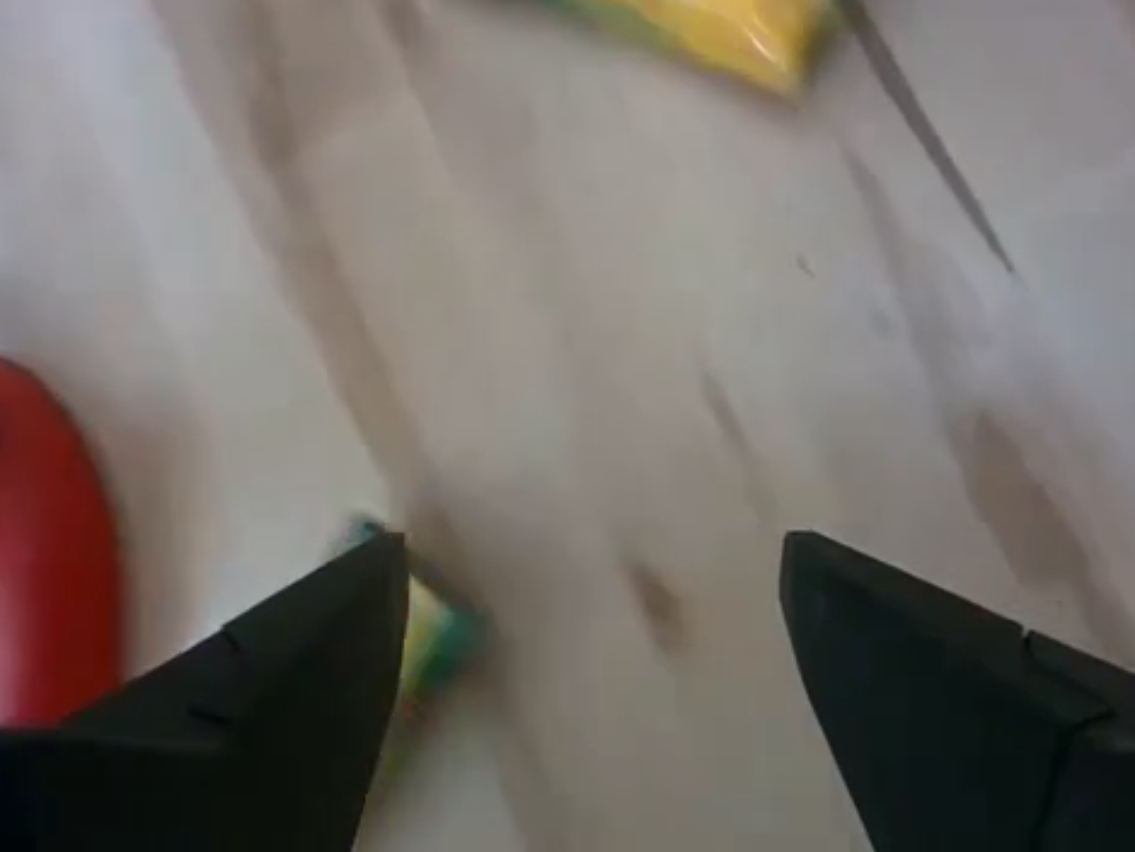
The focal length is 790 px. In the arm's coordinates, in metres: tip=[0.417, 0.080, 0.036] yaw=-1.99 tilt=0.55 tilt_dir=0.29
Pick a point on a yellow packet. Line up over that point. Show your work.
Yellow packet: at (749, 27)
Where the gripper would land: (669, 534)
Error right in the image ≈ 0.019 m
Error up in the image ≈ 0.090 m
Image right, in the arm's axes = (cos(yaw), sin(yaw)) = (cos(-1.99), sin(-1.99)) = (-0.407, -0.913)
Image up, in the arm's axes = (-sin(yaw), cos(yaw)) = (0.913, -0.407)
Move = error right × image right + error up × image up = 0.019 × (-0.407, -0.913) + 0.090 × (0.913, -0.407) = (0.074, -0.054) m
Goal = tip + move = (0.417, 0.080) + (0.074, -0.054) = (0.491, 0.026) m
Length of the move = √(0.074² + (-0.054)²) = 0.092 m
Lined up before the move (within 0.02 m)? 0.092 ≥ 0.02, so no
